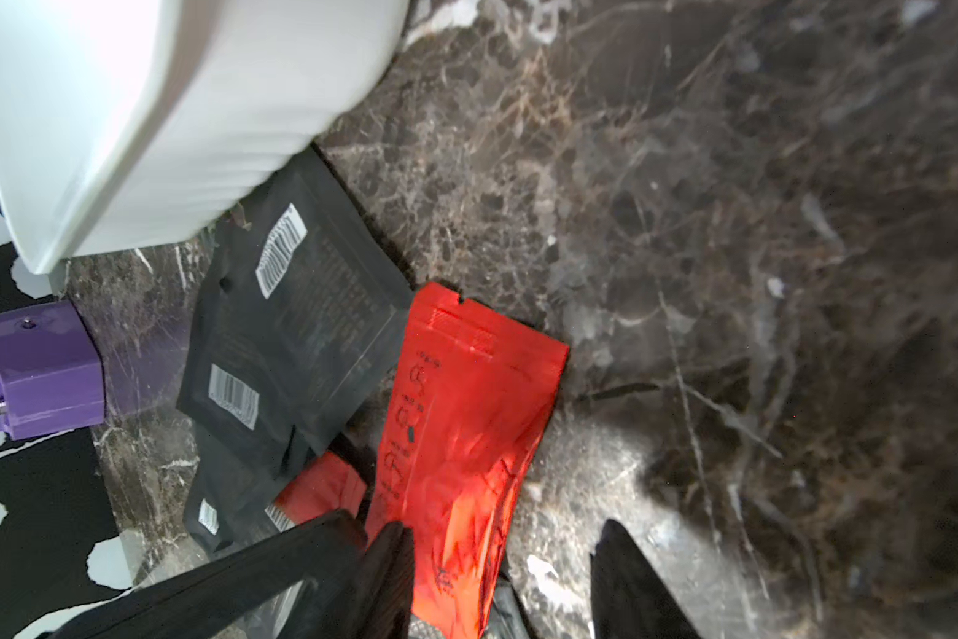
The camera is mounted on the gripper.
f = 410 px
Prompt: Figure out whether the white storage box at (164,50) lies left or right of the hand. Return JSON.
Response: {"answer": "left"}

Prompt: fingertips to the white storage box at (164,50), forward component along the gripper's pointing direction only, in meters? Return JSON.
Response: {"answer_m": 0.022}

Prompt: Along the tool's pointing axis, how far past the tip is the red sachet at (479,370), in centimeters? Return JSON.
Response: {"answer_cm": 3.4}

